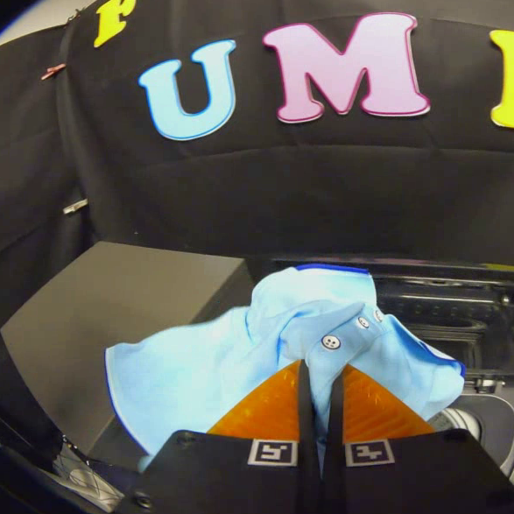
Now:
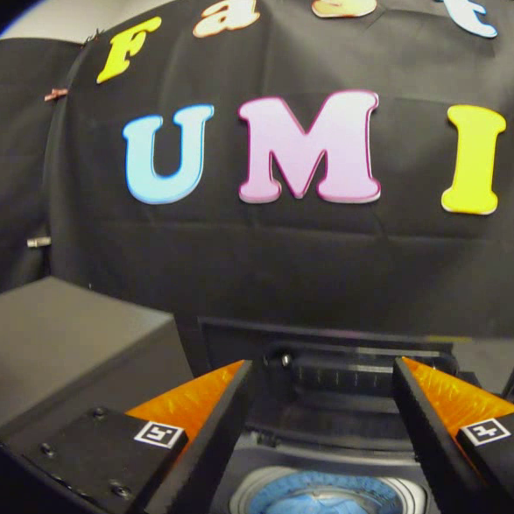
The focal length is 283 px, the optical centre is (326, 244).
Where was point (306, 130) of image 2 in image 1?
[341, 50]
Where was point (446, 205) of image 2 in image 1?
[496, 120]
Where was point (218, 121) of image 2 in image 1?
[242, 53]
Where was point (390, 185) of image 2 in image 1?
[439, 101]
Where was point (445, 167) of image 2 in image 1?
[493, 86]
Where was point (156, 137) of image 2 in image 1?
[177, 78]
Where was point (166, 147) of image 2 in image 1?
[191, 86]
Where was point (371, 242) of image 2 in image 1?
[424, 158]
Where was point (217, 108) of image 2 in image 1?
[238, 41]
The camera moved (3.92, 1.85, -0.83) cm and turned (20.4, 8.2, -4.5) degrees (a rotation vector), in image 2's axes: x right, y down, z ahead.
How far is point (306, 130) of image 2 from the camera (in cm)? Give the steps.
Match in image 1: (341, 50)
Lens distortion: too large to triangulate
Depth by eye ≈ 68.8 cm
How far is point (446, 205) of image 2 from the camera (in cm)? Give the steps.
Match in image 1: (496, 120)
Lens distortion: too large to triangulate
Depth by eye ≈ 70.0 cm
